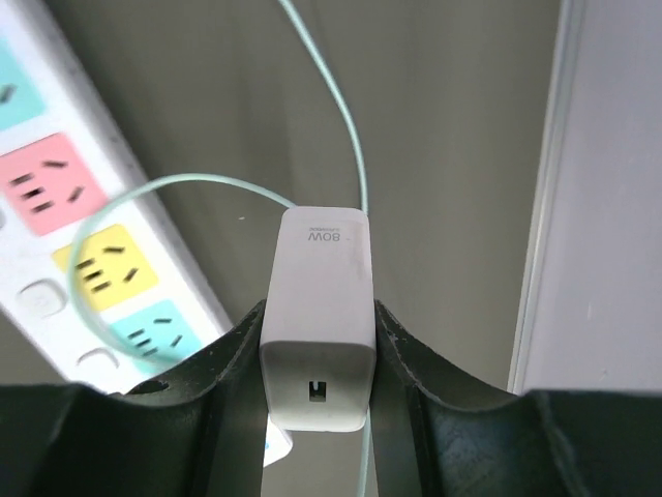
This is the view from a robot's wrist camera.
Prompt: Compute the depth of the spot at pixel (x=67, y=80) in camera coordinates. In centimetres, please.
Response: Somewhere near 15 cm.

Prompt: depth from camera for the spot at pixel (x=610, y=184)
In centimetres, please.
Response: Depth: 27 cm.

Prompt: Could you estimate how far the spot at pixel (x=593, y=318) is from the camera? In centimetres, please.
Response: The camera is 30 cm from the spot at pixel (x=593, y=318).

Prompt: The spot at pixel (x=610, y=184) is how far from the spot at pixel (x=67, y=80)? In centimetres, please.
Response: They're about 31 cm apart.

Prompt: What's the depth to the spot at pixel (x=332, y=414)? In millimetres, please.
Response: 121 mm or so.

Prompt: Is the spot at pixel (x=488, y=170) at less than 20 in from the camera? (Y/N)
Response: Y

